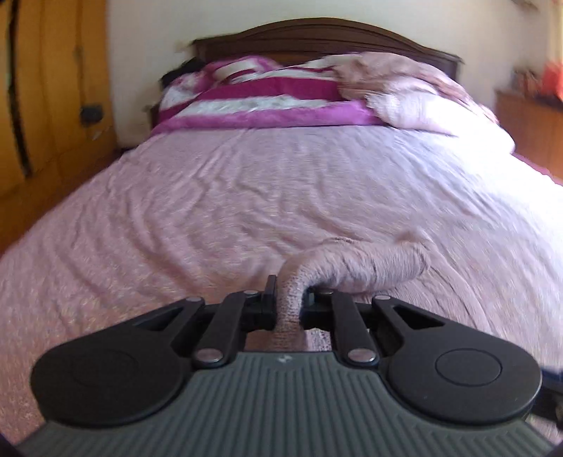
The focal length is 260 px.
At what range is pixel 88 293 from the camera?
0.254 metres

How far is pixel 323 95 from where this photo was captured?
4.462ft

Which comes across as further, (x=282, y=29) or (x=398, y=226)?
(x=282, y=29)

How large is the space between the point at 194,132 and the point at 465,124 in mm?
1289

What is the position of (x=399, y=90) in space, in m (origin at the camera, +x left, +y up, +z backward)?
(-0.520, 0.573, -1.016)

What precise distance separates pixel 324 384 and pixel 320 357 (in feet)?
0.034

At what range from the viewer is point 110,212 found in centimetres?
44.6

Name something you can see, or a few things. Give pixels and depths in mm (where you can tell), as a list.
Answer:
- pink quilt [415, 91]: 1021 mm
- garment [352, 264]
- dark headboard [317, 35]: 1592 mm
- wooden cabinet [528, 120]

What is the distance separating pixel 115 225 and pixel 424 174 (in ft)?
2.272

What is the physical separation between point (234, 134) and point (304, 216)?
0.680 meters

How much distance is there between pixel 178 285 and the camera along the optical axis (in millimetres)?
276

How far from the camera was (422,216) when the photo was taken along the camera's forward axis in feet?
1.314

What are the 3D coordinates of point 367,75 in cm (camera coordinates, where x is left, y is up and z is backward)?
(-43.7, 75.2, -120.5)

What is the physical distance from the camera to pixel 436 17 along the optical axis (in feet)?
4.601

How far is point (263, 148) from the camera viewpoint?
2.593 ft

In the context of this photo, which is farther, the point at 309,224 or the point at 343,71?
the point at 343,71

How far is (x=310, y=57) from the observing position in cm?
168.4

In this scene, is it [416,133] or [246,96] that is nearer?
[416,133]
